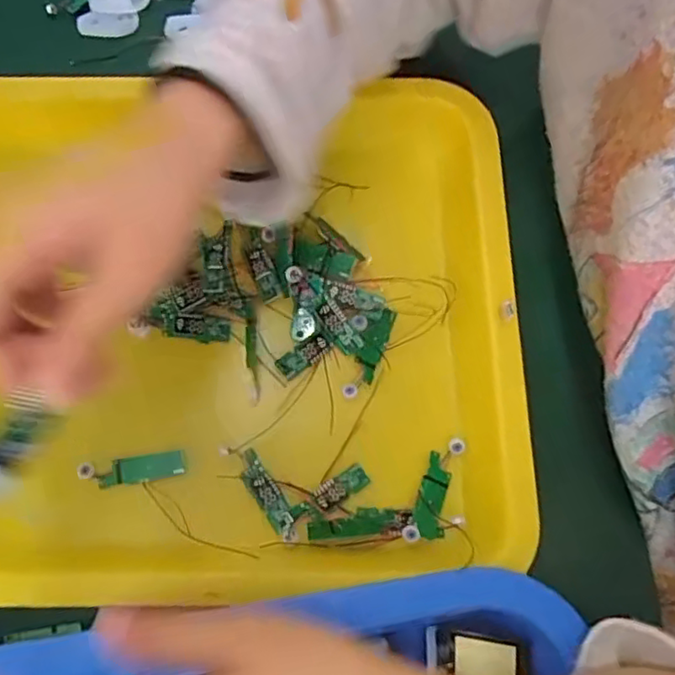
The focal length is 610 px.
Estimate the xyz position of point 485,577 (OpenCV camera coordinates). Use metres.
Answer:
(0.061, 0.102, 0.258)

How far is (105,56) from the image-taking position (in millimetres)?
359

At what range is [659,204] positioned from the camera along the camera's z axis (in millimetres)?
237

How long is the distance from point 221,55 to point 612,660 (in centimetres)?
27.8

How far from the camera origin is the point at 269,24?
24.4 centimetres

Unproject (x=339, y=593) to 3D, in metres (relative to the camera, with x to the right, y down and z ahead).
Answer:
(0.000, 0.107, 0.248)

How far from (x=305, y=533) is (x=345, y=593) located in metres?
0.041

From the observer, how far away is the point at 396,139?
340 millimetres

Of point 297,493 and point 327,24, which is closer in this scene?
point 327,24

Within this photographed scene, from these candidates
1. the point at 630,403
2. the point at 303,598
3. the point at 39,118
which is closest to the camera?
the point at 303,598

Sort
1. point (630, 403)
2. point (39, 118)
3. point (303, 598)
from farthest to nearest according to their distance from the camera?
point (39, 118), point (630, 403), point (303, 598)

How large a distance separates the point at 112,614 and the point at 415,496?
0.155 m

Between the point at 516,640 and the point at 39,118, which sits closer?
the point at 516,640

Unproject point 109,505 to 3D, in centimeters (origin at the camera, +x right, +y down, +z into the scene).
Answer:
(-11.0, 8.1, 27.7)

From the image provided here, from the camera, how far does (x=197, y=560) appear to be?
0.257m

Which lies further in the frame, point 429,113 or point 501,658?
point 429,113

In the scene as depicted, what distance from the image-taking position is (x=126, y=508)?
0.909ft

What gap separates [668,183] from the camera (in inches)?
9.14

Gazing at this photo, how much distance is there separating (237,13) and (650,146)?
0.162 metres

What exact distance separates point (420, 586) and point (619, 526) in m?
0.115

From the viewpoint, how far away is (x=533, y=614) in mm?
254

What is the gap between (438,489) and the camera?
0.975 ft

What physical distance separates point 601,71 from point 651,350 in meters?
0.120
